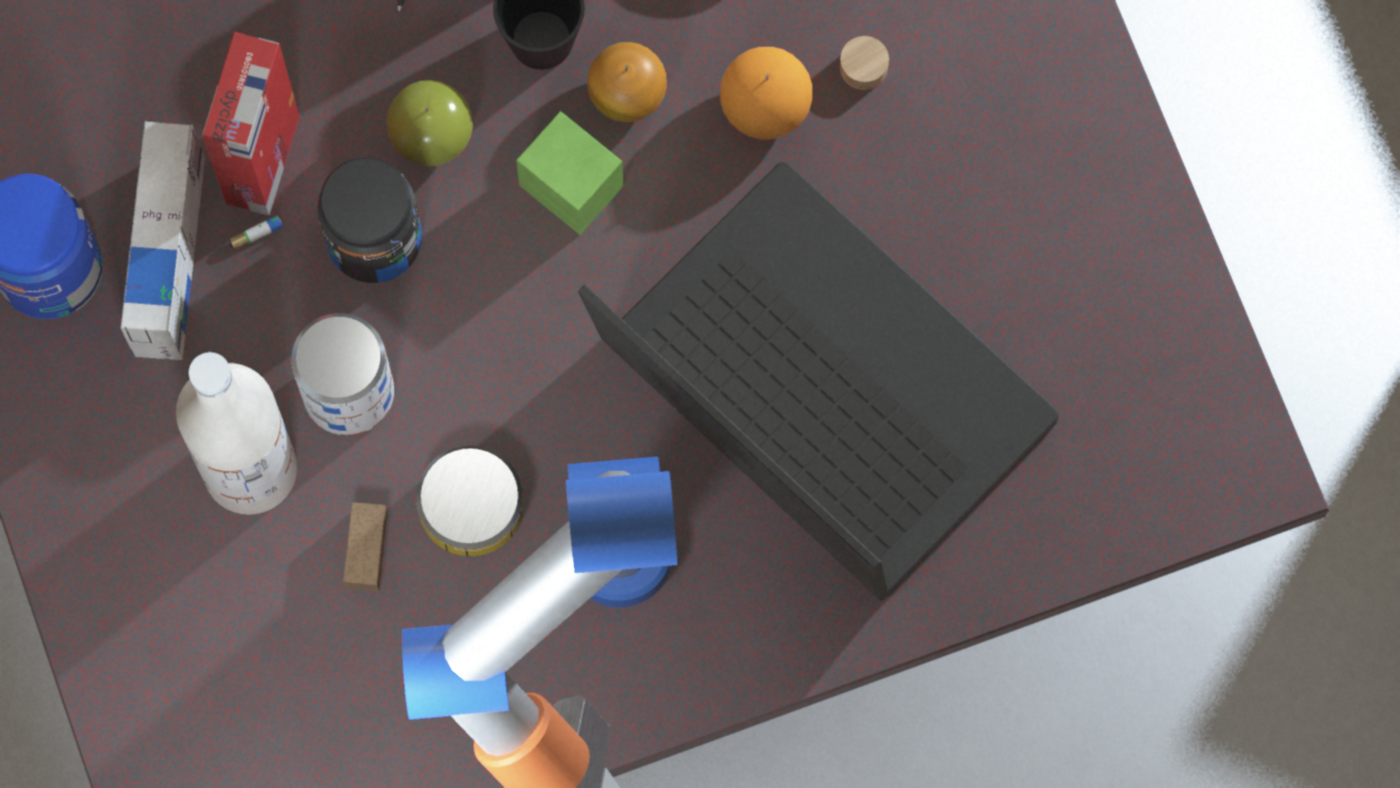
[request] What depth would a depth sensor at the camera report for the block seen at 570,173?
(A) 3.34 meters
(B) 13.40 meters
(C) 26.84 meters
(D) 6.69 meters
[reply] A
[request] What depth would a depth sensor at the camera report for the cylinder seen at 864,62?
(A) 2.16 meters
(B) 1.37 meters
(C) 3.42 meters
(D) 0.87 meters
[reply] C
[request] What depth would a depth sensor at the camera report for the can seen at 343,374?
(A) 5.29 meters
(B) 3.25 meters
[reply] B
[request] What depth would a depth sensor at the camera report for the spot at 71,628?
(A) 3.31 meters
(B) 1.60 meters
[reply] A
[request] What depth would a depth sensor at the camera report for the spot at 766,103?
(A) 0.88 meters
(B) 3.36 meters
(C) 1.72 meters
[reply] B
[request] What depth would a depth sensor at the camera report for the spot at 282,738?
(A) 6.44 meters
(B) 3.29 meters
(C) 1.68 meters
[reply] B
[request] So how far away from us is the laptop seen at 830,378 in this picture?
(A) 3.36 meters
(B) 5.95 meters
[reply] A
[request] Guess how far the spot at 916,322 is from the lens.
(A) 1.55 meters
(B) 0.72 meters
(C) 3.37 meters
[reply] C
